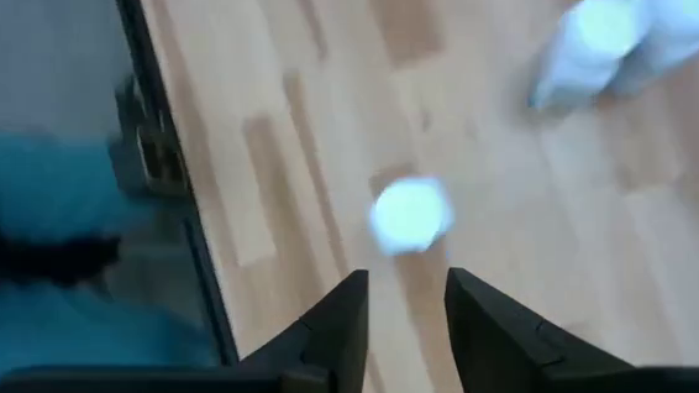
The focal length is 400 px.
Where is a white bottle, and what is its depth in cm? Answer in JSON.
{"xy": [604, 24], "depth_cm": 22.3}
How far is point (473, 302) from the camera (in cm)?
8.3
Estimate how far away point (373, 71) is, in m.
0.321
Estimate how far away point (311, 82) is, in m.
0.326
